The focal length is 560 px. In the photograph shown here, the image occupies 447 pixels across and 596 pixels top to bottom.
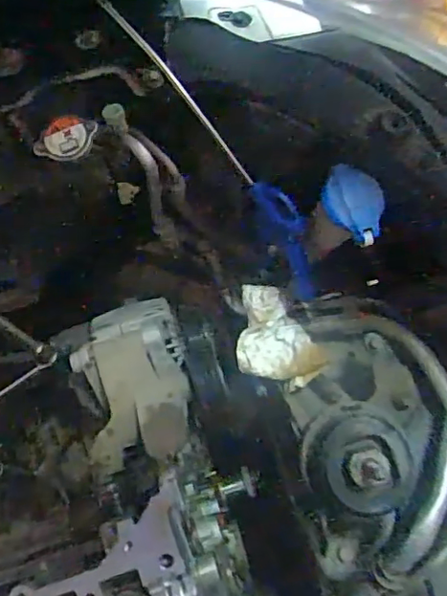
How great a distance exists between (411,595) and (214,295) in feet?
1.16

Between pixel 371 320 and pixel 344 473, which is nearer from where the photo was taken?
pixel 344 473

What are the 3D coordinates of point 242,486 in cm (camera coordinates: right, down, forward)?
(2.2, 23.0, 72.0)

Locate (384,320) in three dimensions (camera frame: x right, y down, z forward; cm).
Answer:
(16.3, 2.0, 58.5)

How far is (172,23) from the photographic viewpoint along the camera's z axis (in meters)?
0.51

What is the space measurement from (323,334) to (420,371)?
10.5 cm

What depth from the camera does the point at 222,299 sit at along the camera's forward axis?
673mm

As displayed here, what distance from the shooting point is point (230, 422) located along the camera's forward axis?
2.209 ft

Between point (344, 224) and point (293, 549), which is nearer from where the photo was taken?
point (344, 224)

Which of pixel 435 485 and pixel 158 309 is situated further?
pixel 158 309

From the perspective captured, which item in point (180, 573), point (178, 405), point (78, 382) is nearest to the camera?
point (180, 573)

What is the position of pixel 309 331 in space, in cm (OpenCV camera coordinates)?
(9.3, 3.4, 62.0)

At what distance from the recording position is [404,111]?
1.517 ft

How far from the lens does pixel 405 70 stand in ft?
1.55

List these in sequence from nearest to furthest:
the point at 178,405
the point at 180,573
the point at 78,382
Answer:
the point at 180,573
the point at 178,405
the point at 78,382

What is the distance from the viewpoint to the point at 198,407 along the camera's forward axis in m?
0.70

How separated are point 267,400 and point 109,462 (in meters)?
0.18

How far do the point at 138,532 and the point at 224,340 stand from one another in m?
0.27

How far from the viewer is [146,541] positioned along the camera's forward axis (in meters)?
0.43

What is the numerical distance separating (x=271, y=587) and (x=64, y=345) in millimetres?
364

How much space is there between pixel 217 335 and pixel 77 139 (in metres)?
0.30

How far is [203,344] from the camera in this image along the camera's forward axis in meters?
0.68

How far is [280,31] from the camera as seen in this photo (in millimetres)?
498
